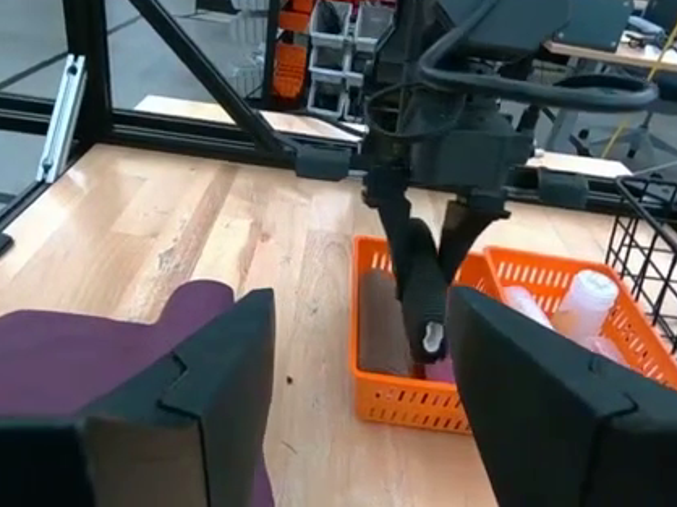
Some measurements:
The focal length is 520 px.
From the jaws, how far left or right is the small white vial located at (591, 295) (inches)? right 8.2in
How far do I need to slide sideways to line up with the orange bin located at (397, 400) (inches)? right 1.7in
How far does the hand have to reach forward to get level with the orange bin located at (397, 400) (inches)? 6.5in
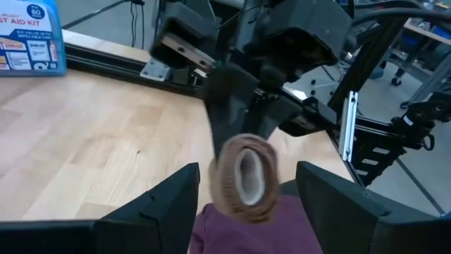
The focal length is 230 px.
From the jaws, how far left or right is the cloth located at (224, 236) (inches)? left 0.5in
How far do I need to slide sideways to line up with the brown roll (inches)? left 0.1in
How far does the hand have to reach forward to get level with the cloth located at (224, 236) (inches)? 2.6in
